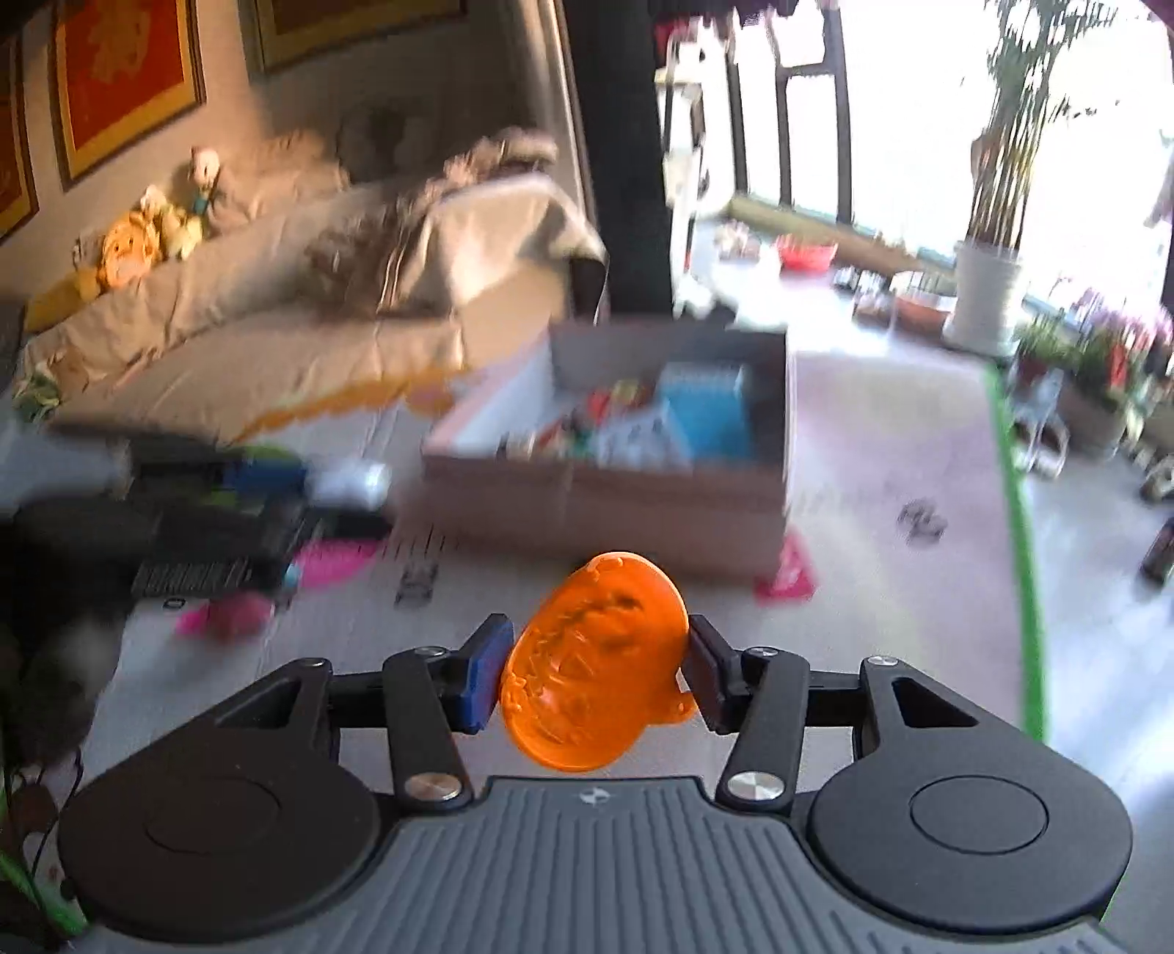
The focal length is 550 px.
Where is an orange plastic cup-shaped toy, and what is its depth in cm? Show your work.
Position in the image: (599, 672)
Edge pixels: (501, 717), (687, 613)
Apparent span = √((687 − 501)² + (717 − 613)²) = 213 px
Physical span ≈ 4.9 cm
Distance from the camera = focal length × physical span / apparent span = 550 × 4.9 / 213 = 12.7 cm
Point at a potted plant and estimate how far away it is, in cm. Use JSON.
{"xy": [980, 294], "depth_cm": 138.9}
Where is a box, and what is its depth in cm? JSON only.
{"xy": [602, 514], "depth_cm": 27.6}
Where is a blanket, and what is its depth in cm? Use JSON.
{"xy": [294, 323], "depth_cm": 107.4}
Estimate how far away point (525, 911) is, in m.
0.039
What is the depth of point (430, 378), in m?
0.519
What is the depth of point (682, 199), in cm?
159.3
